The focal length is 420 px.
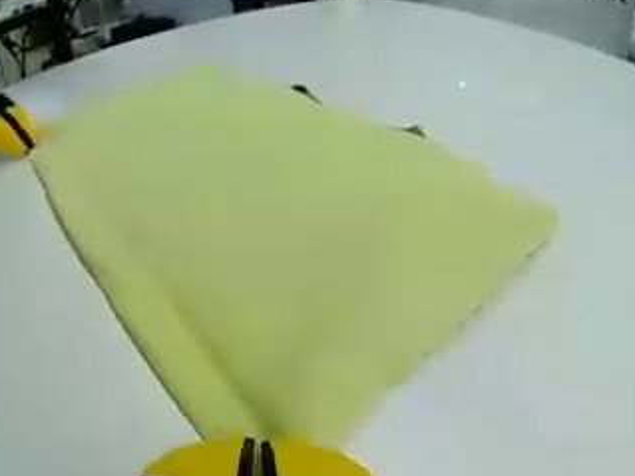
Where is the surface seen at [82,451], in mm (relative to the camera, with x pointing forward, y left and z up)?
(113, 77, -73)

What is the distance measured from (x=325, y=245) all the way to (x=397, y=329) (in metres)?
0.06

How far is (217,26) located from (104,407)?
0.75m

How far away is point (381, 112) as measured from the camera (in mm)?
332

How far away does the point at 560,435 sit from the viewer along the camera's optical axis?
4.74 inches

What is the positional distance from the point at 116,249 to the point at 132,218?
2.7 cm

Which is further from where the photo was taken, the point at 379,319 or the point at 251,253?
the point at 251,253

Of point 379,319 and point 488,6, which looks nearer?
point 379,319

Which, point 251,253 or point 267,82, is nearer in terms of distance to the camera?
point 251,253

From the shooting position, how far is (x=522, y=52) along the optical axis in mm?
567

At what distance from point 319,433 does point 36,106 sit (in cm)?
50.2

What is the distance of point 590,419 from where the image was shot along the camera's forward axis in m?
0.12

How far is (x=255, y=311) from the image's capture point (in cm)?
16.5

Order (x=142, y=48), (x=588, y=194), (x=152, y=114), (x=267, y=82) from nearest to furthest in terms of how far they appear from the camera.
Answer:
(x=588, y=194), (x=152, y=114), (x=267, y=82), (x=142, y=48)

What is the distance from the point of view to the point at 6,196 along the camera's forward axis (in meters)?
0.25

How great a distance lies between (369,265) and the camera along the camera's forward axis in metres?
0.18

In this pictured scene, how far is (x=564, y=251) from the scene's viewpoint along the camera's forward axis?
0.645 feet

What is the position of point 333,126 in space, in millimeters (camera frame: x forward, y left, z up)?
(298, -13, 80)

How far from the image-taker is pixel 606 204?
234 millimetres

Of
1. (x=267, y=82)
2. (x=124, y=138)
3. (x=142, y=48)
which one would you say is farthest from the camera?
(x=142, y=48)

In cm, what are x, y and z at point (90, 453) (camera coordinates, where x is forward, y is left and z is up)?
(11.3, 7.4, -7.3)

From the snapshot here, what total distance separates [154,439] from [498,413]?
4.66 inches

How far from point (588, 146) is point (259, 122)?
277 mm
